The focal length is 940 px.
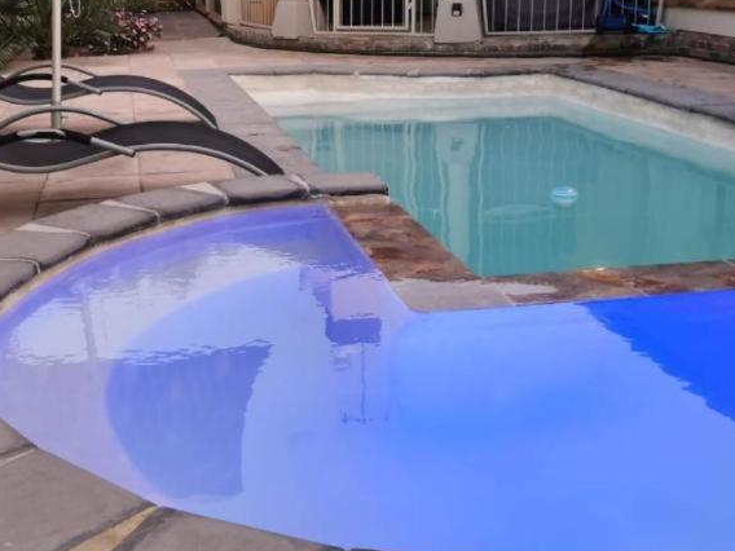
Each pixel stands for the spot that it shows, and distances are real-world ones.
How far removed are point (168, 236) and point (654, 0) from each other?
9175mm

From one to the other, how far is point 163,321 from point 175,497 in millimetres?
992

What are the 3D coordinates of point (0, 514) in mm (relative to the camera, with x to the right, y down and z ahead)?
(-624, 405, 1587)

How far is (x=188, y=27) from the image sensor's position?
50.7 feet

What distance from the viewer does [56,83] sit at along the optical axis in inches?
199

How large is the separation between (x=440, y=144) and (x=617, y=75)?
236 cm

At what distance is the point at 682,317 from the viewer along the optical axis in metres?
3.46

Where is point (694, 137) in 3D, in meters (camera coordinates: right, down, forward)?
(2.37, -1.02, 6.99)

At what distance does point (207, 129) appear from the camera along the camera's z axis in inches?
178

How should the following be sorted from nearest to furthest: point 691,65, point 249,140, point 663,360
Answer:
point 663,360 < point 249,140 < point 691,65

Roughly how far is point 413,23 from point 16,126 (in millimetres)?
6490

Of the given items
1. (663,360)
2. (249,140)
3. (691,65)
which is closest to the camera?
(663,360)

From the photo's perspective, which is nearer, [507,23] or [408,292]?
[408,292]

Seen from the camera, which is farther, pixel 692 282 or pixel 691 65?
pixel 691 65

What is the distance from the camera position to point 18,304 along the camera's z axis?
2.94 meters

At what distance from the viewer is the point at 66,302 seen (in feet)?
10.5

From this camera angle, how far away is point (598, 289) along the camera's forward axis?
11.5ft

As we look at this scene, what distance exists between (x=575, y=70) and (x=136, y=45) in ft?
18.1

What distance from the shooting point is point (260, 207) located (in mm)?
4124

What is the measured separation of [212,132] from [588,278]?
1.97 metres

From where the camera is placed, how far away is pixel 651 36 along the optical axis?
1095 centimetres

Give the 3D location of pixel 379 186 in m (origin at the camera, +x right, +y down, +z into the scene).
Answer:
(0.06, -0.43, 4.53)

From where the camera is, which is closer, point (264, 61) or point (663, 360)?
point (663, 360)
